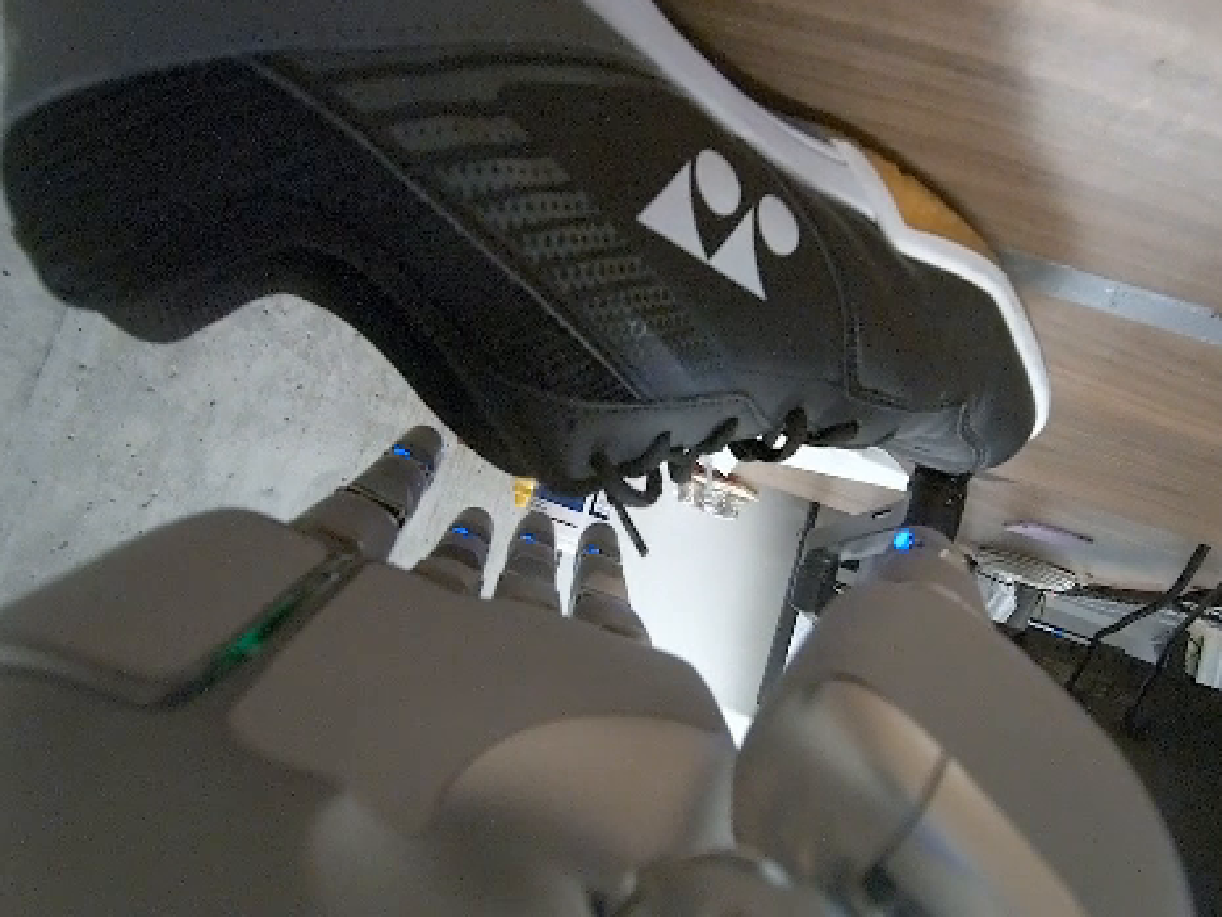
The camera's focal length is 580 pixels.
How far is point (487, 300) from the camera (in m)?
0.108
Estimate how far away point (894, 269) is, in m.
0.164
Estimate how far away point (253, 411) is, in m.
0.425
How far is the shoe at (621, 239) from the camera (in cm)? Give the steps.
Real size ≈ 21.8 cm
Endpoints: (19, 239), (981, 239)
Apparent size = 981 − 19 = 962 px
Distance = focal length × real size / apparent size = 580 × 21.8 / 962 = 13.1 cm
